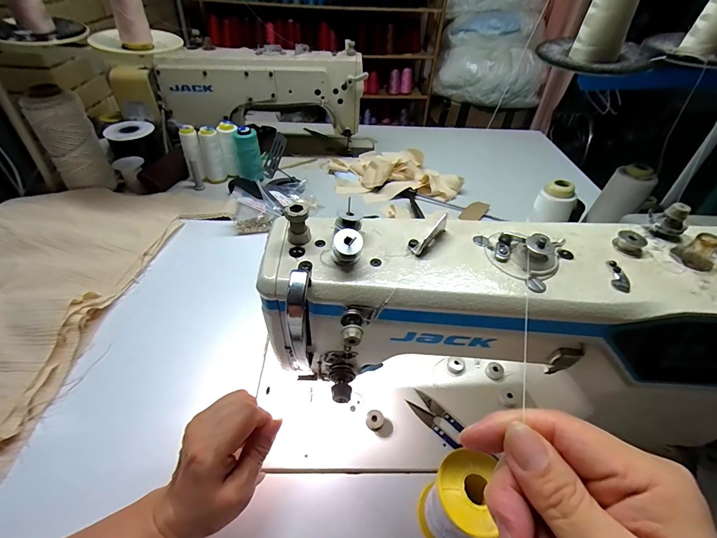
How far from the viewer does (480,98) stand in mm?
1406

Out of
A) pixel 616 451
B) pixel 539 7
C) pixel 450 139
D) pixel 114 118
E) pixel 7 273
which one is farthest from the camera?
pixel 539 7

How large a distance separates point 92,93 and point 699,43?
3.267ft

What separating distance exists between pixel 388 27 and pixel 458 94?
38.7 centimetres

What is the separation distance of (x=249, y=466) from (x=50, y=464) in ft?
0.967

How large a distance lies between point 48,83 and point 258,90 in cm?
35.2

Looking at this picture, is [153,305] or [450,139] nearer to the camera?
[153,305]

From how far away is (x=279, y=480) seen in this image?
1.138ft

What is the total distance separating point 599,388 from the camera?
11.06 inches

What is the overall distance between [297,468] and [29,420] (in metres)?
0.308

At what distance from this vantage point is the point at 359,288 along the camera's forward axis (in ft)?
0.770

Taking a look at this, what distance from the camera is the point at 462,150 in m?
1.019

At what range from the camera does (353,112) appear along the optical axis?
78.8 cm

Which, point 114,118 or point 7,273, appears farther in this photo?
point 114,118

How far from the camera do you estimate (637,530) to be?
0.133 m

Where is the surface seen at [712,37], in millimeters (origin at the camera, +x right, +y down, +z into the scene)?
(409, -268, 397)

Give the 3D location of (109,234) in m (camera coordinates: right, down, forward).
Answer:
(-0.452, -0.063, 0.624)

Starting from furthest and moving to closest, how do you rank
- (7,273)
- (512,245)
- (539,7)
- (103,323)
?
(539,7), (7,273), (103,323), (512,245)

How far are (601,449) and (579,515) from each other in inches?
1.12

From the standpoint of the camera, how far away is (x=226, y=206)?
683 millimetres

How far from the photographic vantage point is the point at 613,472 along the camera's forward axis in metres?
0.142

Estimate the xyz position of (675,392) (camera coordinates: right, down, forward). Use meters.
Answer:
(0.259, 0.101, 0.281)

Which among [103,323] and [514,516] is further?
[103,323]
